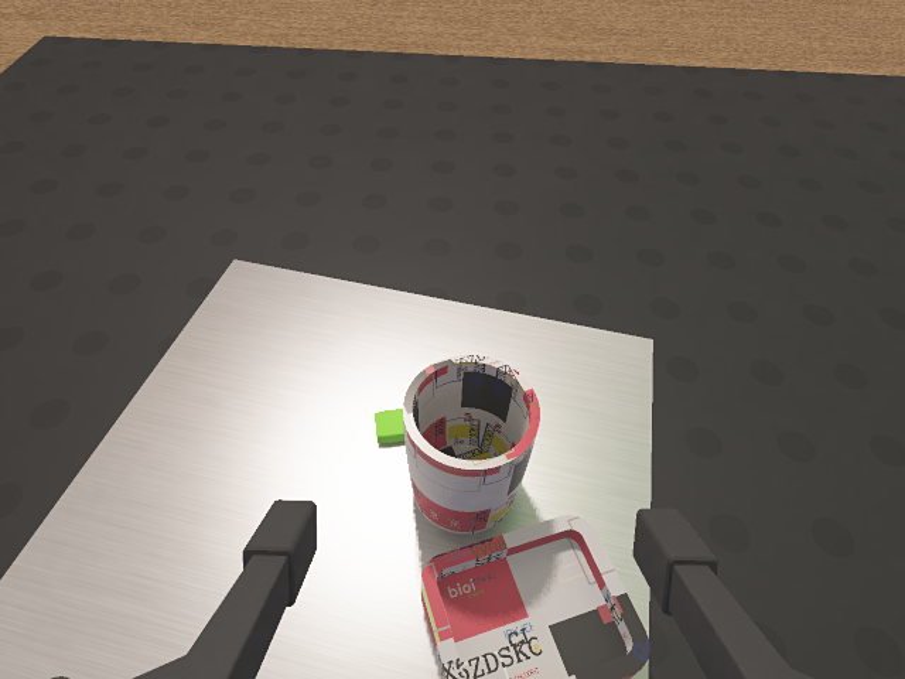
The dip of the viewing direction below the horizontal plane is 49°.
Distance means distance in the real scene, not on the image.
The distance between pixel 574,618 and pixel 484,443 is 10 cm.
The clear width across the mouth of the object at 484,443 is 5 cm.
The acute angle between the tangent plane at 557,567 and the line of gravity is 90°.
